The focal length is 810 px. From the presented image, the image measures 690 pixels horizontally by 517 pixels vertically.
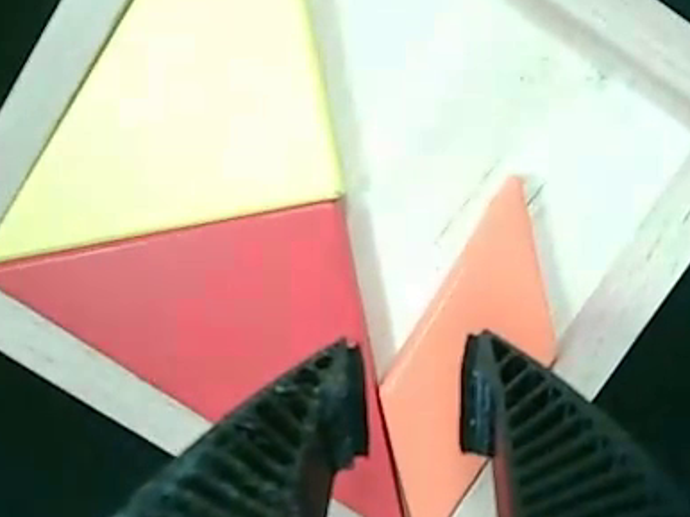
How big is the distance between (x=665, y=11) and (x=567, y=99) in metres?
0.025

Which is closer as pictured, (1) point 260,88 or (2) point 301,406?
(2) point 301,406

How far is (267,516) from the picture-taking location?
95mm

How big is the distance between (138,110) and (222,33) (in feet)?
0.071

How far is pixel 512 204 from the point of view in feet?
0.523

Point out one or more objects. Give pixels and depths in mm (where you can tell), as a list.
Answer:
- red triangle (204,306): 164 mm
- yellow triangle (204,92): 159 mm
- smaller orange triangle (471,326)
- square wooden tray (596,29): 153 mm

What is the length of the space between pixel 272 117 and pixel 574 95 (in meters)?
0.059

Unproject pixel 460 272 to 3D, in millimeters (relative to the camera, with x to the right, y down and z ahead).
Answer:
(23, 3, 161)

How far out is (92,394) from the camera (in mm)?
170

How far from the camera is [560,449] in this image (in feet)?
0.338

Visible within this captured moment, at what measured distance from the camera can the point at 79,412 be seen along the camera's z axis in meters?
0.174

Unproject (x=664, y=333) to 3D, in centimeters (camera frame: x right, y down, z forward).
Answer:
(6.6, 1.6, 16.3)

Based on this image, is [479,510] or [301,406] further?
[479,510]

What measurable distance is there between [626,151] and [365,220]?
54 millimetres

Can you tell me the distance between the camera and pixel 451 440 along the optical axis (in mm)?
163

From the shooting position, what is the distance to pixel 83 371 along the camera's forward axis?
0.554 feet

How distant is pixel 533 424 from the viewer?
10.9cm
